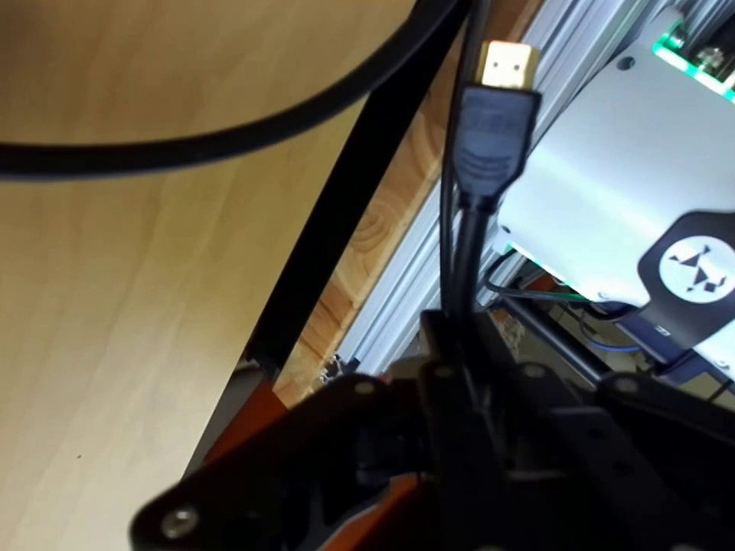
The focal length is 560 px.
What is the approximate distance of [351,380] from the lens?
12.1 centimetres

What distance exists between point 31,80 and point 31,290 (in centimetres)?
7.2

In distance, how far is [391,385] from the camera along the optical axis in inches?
4.97

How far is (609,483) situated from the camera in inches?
3.36

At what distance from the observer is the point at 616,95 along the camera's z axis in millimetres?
312

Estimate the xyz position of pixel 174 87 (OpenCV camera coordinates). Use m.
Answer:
(-0.056, -0.054, 0.162)

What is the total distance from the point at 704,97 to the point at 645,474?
0.920 ft

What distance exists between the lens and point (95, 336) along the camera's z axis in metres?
0.213

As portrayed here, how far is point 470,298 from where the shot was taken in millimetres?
152

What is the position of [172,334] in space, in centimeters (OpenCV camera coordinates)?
(-8.9, 2.7, 25.4)

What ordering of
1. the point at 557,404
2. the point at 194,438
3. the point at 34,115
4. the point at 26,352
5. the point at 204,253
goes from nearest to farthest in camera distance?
the point at 557,404 → the point at 34,115 → the point at 26,352 → the point at 204,253 → the point at 194,438

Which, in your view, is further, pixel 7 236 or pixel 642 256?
pixel 642 256

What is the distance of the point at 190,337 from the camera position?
267 millimetres

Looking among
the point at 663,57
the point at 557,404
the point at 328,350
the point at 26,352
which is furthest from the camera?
the point at 328,350

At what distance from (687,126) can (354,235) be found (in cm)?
20.9

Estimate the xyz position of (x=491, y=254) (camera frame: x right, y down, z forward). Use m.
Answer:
(0.099, -0.017, 0.451)

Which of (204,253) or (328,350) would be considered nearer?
(204,253)

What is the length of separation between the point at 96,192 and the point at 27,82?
0.139 ft

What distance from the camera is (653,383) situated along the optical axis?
121 millimetres

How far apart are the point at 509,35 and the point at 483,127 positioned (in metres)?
0.208

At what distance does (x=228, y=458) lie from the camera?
9.7 cm

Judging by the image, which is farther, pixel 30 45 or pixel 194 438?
pixel 194 438
